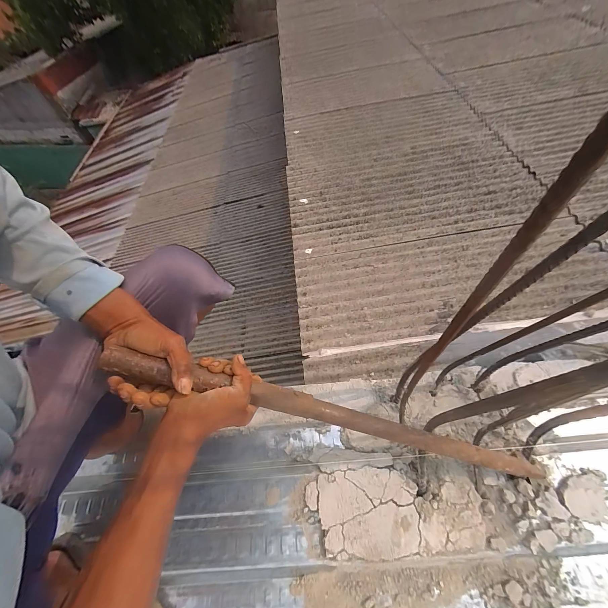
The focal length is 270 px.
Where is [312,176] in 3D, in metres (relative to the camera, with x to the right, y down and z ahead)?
(0.073, -1.081, 2.294)

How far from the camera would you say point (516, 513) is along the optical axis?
0.453 metres

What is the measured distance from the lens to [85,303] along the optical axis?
0.319 metres

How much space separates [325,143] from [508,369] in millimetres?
2453

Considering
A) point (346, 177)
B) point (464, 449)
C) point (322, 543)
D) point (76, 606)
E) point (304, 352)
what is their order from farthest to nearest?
1. point (346, 177)
2. point (304, 352)
3. point (322, 543)
4. point (464, 449)
5. point (76, 606)

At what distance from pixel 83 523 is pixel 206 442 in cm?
23.7

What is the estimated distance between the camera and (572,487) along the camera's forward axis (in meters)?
0.458

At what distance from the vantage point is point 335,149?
2387 millimetres

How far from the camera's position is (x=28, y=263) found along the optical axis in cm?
29.4

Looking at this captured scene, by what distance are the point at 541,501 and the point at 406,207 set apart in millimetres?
1826

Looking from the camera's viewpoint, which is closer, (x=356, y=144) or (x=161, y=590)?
(x=161, y=590)

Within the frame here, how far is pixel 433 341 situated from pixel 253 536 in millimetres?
1135

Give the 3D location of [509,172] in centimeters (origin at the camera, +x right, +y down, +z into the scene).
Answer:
(149.3, -95.6, 196.5)

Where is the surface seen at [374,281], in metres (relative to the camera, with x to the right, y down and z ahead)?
(0.417, -0.130, 1.595)

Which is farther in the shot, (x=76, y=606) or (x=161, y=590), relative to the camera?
(x=161, y=590)

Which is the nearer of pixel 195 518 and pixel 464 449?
pixel 464 449

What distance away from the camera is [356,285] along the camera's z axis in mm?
1609

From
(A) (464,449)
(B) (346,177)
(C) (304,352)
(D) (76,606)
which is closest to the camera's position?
(D) (76,606)

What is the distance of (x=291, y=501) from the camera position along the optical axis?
1.625 feet

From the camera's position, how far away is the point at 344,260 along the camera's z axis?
5.678ft

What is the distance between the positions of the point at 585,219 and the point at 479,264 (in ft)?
2.508

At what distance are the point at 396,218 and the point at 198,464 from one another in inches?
71.22

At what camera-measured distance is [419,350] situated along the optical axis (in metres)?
1.314
